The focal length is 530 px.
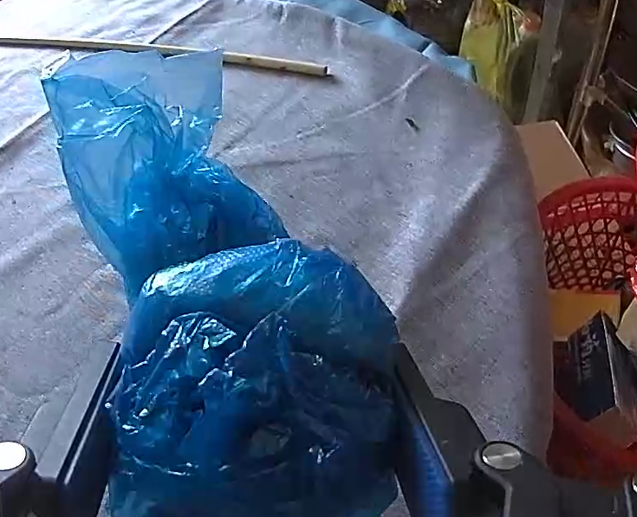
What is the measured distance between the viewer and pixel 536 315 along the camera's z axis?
273mm

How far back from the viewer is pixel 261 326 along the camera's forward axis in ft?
0.304

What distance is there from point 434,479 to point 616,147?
758mm

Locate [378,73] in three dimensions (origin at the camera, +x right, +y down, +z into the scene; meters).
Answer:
(0.048, -0.139, 0.386)

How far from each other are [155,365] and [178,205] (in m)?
0.048

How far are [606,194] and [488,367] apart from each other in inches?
9.13

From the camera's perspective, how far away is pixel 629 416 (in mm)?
298

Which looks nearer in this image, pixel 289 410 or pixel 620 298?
pixel 289 410

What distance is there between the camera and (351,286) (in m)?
0.105

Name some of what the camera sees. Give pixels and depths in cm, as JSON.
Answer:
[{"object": "crumpled blue plastic bag", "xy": [239, 360], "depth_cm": 8.7}, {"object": "pale stick", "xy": [247, 60], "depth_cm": 41.9}]

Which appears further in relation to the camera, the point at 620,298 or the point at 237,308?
the point at 620,298

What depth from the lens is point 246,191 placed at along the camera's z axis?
0.137 meters

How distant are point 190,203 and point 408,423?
0.073 m

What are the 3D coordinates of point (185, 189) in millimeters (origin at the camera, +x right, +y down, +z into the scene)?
(-33, -17, 127)

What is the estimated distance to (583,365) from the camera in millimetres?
339

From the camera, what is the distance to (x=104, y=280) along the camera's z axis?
0.308 metres

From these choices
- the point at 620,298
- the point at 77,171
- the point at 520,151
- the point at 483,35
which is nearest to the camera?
the point at 77,171

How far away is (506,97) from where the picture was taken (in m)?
0.764
